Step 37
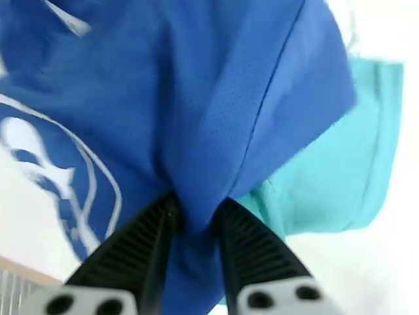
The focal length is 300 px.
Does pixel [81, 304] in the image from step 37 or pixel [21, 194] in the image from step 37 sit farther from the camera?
pixel [21, 194] in the image from step 37
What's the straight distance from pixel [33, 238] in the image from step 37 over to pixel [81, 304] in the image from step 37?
around 0.195 m
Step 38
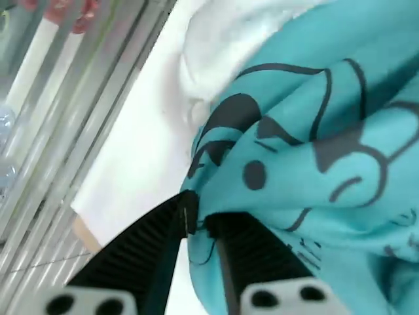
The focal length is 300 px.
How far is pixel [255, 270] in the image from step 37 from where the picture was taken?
around 0.087 m
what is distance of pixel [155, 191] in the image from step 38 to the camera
around 0.220 m
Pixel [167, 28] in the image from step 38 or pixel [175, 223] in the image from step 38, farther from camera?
pixel [167, 28] in the image from step 38
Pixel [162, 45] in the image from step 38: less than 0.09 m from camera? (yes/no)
no
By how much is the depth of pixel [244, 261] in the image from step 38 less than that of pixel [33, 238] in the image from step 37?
0.142 m
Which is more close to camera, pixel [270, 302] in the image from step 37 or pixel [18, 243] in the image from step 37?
pixel [270, 302] in the image from step 37
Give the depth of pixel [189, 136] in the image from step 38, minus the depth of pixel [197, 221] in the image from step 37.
0.083 m
